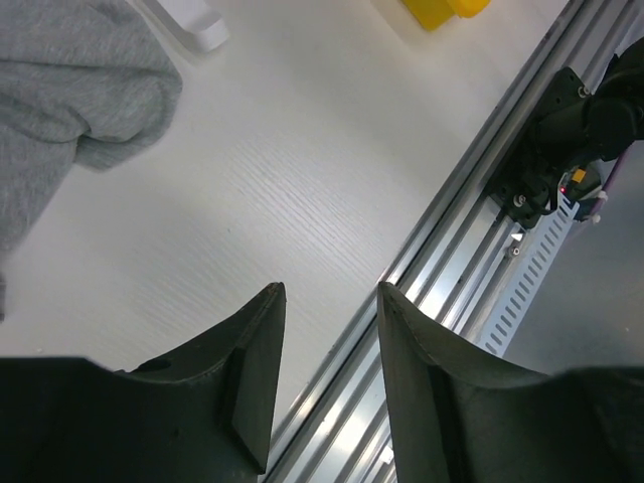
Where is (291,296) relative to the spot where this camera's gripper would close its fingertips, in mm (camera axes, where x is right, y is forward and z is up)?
(-30, 169, -25)

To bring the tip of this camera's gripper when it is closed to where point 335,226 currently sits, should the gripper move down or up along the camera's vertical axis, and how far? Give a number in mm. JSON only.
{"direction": "up", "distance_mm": 32}

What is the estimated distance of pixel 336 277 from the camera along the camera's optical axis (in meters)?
0.34

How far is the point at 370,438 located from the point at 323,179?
226 millimetres

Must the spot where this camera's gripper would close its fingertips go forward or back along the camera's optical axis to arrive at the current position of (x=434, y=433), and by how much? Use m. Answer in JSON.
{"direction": "back", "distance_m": 0.083}

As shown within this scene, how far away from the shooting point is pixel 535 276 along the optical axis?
0.42 m

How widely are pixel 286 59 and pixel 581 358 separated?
0.44 metres

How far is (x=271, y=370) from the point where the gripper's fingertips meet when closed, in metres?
0.04

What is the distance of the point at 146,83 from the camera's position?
25.8 cm

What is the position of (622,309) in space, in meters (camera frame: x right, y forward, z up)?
(0.356, 0.468, -0.081)

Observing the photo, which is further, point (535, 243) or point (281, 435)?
point (535, 243)

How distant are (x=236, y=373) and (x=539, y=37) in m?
0.53

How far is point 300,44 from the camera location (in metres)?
0.34

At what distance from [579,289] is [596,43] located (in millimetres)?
311

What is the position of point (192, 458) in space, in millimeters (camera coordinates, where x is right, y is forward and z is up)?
(-21, 62, -34)

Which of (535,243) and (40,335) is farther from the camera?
(535,243)

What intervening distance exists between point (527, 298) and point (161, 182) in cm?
37.0

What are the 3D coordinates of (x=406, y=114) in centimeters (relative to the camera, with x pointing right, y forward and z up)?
(7.5, 37.4, 12.2)

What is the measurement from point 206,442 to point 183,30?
30.0 cm

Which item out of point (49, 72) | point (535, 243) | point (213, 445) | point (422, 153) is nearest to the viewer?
point (213, 445)

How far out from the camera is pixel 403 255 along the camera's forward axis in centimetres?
36.3

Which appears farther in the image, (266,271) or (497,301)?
(497,301)

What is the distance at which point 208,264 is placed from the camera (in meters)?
0.30

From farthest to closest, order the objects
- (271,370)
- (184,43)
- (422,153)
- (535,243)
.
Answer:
(535,243) → (422,153) → (184,43) → (271,370)

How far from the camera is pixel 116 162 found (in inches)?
10.75

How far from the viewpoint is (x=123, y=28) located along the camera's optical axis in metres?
0.25

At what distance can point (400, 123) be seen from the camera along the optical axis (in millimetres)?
371
